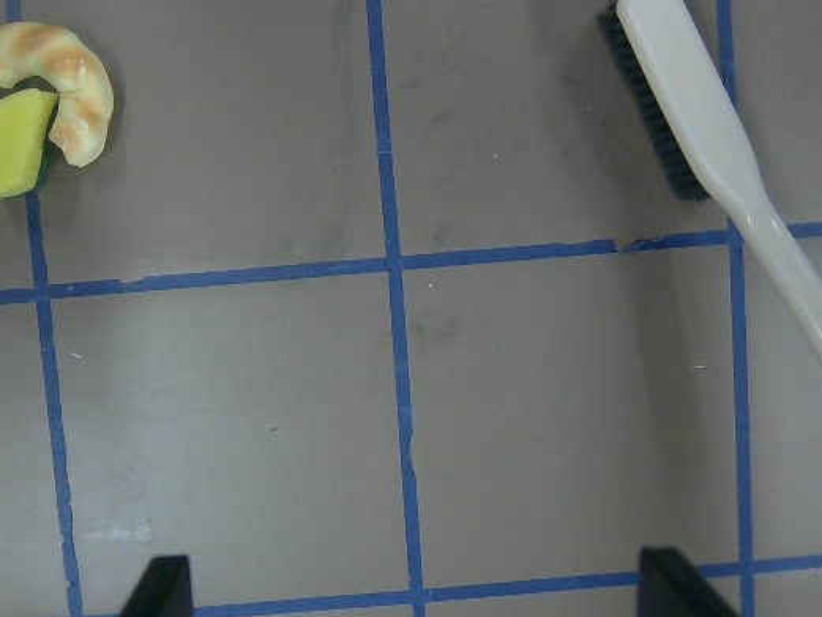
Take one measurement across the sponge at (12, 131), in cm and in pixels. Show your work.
Real size: about 6.2 cm
Edges: (6, 96), (24, 192)
Size in pixels = sqrt((24 - 6)^2 + (192 - 96)^2) = 98 px
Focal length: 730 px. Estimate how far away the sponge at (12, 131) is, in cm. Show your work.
Depth = focal length * real size / size in pixels = 730 * 6.2 / 98 = 46.2 cm
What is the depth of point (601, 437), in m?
0.517
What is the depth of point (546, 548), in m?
0.523
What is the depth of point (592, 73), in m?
0.499
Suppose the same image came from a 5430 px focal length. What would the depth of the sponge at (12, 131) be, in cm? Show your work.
Depth = focal length * real size / size in pixels = 5430 * 6.2 / 98 = 343.5 cm
